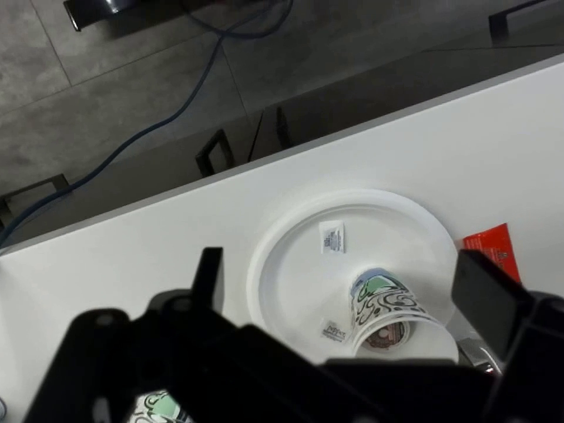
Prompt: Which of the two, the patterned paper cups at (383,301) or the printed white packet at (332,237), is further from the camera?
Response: It's the printed white packet.

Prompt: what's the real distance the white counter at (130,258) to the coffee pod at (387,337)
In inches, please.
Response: My estimate is 11.3 inches.

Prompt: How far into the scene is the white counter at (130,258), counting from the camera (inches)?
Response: Maybe 18.8 inches.

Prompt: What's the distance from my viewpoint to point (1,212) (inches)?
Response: The depth is 44.5 inches.

